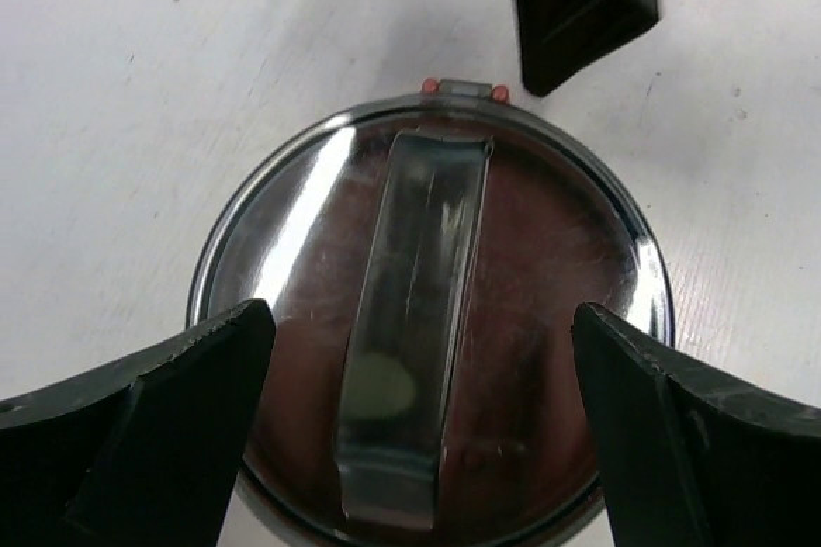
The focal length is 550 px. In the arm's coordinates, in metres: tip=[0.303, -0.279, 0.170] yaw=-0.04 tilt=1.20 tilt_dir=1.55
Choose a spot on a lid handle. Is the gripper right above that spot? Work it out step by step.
Lid handle: at (408, 328)
Going straight down, the gripper lands at: (419, 315)
Offset right in the picture ~ -0.001 m
Offset up in the picture ~ -0.008 m
Picture right, in the arm's axes = (cos(yaw), sin(yaw)) = (cos(-0.04), sin(-0.04)) = (0.999, -0.040)
Picture up, in the arm's axes = (-sin(yaw), cos(yaw)) = (0.040, 0.999)
Move = offset right * picture right + offset up * picture up = -0.001 * (0.999, -0.040) + (-0.008) * (0.040, 0.999) = (-0.001, -0.008) m
New position = tip + move = (0.303, -0.279) + (-0.001, -0.008) = (0.302, -0.287) m
Distance to move = sqrt((-0.001)**2 + (-0.008)**2) = 0.008 m
Lined up (within 0.02 m)? 0.008 < 0.02, so yes
